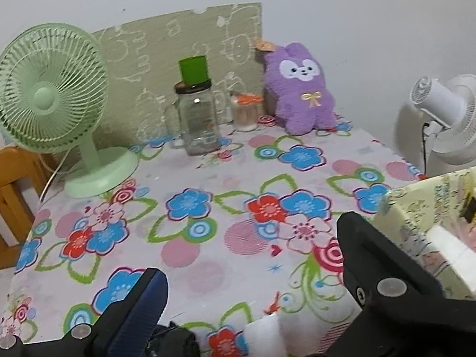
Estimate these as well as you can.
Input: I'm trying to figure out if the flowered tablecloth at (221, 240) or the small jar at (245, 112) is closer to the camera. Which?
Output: the flowered tablecloth
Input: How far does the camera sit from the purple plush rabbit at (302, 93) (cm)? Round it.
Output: 58 centimetres
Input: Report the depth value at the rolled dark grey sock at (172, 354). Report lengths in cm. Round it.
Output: 21 centimetres
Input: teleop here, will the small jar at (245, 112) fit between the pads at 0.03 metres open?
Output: no
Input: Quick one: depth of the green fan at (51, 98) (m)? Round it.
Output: 0.32 metres
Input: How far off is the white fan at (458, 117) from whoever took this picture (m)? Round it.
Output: 0.69 metres
